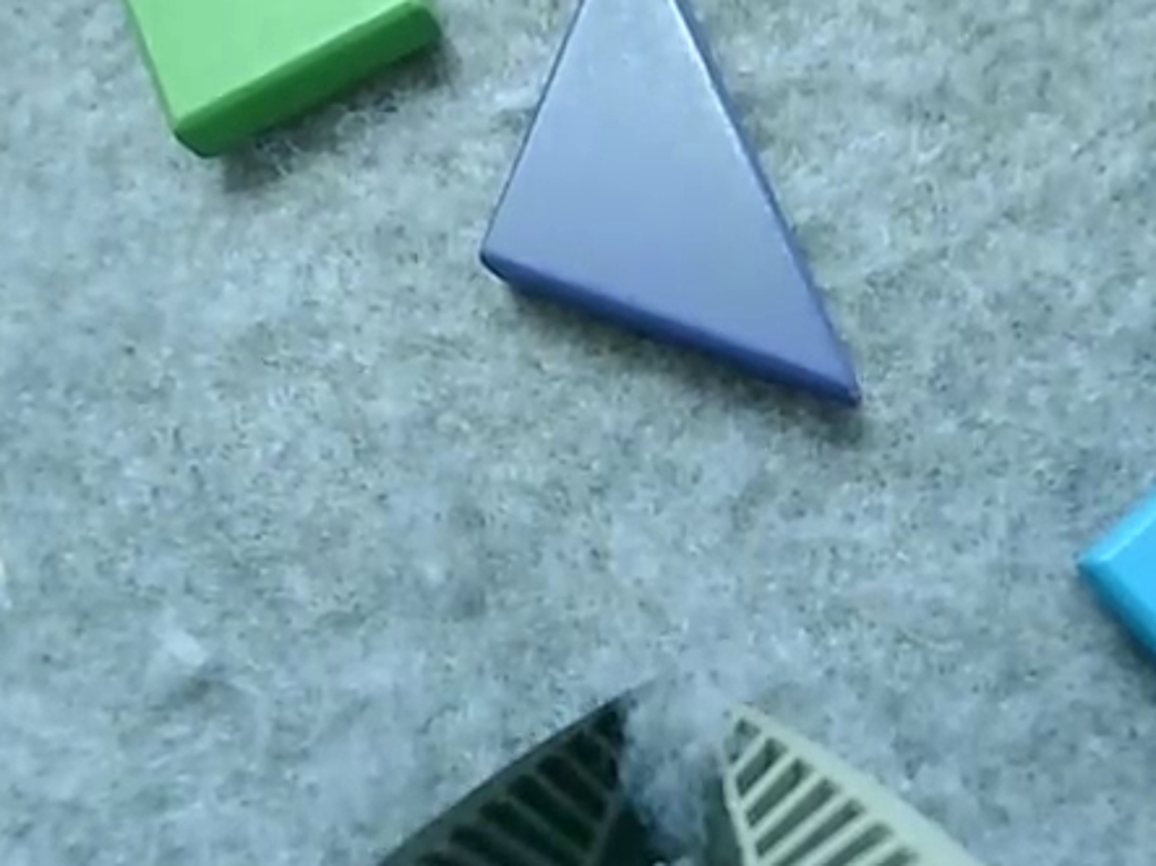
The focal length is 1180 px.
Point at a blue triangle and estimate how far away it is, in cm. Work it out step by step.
Position in the image: (638, 215)
Endpoints: (492, 268), (751, 150)
Size in the image = √((751 − 492)² + (268 − 150)²) = 285 px
Actual size ≈ 3.2 cm
Depth = focal length × actual size ÷ size in the image = 1180 × 3.2 ÷ 285 = 13.2 cm
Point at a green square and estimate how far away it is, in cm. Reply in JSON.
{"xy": [267, 11], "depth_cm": 14.2}
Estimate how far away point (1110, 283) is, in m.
0.13
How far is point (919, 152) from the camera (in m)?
0.14
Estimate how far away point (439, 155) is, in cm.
14.6
